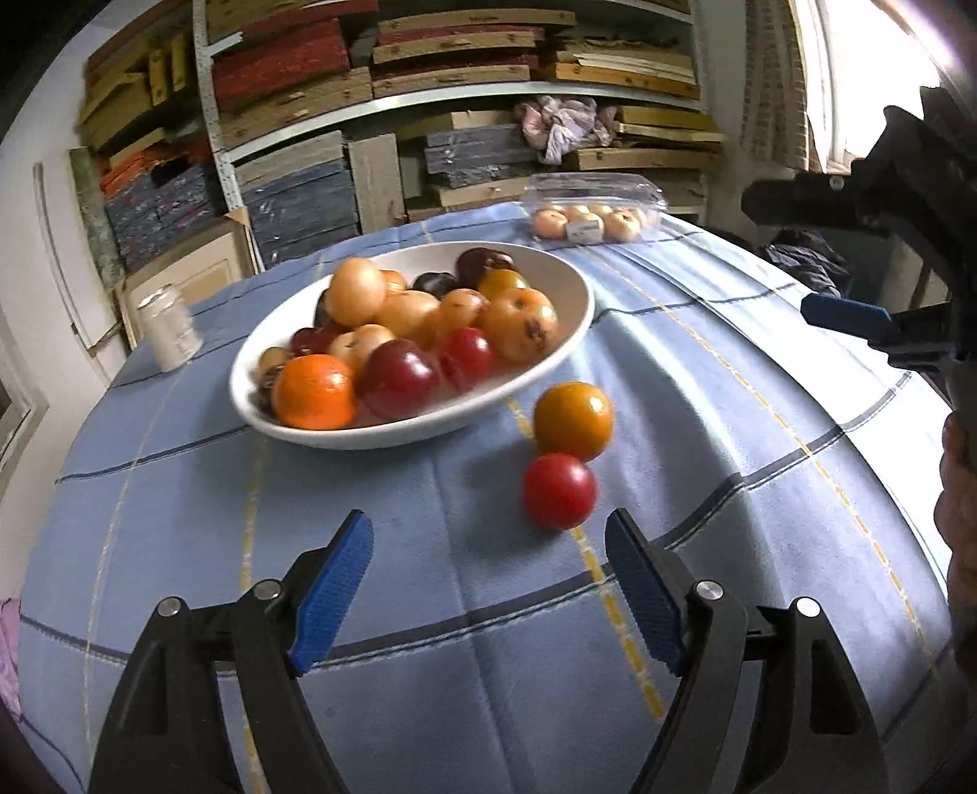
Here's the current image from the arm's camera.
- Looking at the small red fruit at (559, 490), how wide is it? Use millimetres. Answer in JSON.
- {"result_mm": 29}
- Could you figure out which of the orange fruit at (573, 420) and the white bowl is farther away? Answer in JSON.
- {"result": "white bowl"}
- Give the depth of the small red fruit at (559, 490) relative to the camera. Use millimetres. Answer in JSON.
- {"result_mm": 137}
